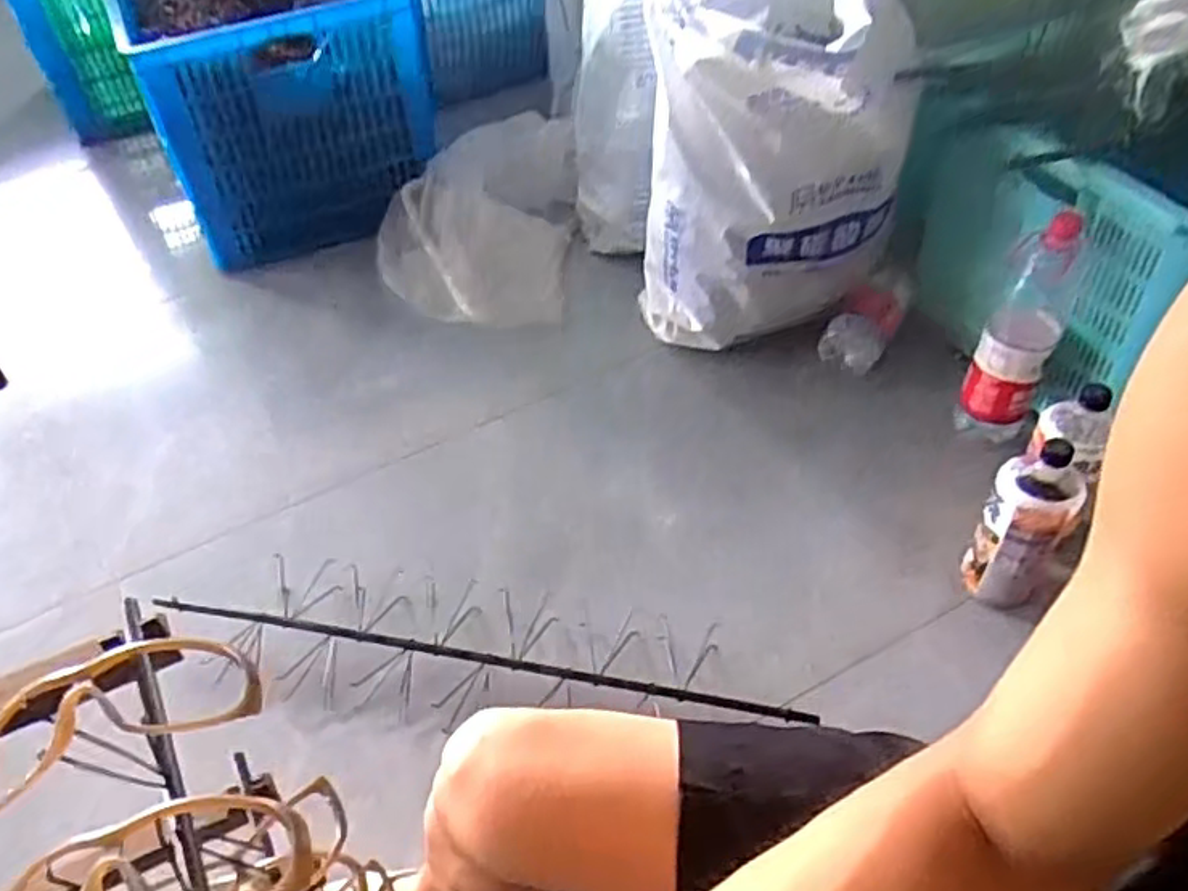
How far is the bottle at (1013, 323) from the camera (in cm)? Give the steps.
Opposite edges: (1073, 208), (980, 429)
Real span ≈ 28.3 cm
Apparent span = √((1073 − 980)² + (429 − 208)²) = 240 px
Focal length ≈ 920 px
Distance from the camera = focal length × real span ÷ apparent span = 920 × 28.3 ÷ 240 = 108.5 cm
